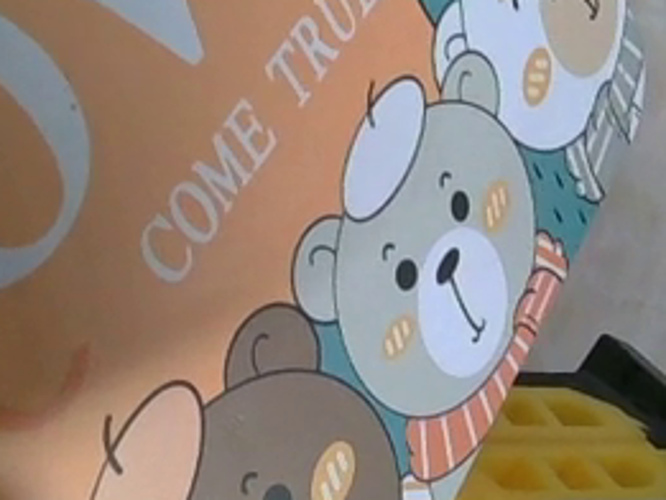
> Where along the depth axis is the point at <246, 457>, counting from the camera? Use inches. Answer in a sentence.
Relative to the camera, the point at <246, 457> sits at a depth of 4.4 in.
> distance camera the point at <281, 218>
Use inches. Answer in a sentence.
From where the picture was taken, the point at <281, 218> is about 4.4 in away.
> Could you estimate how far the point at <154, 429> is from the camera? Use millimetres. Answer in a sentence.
Seen from the camera, the point at <154, 429> lies at a depth of 102 mm.
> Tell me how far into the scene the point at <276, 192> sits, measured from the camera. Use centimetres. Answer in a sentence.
The range from the camera to the point at <276, 192> is 11.1 cm.
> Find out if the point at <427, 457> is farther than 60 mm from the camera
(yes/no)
yes
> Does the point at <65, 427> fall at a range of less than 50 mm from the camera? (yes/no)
no
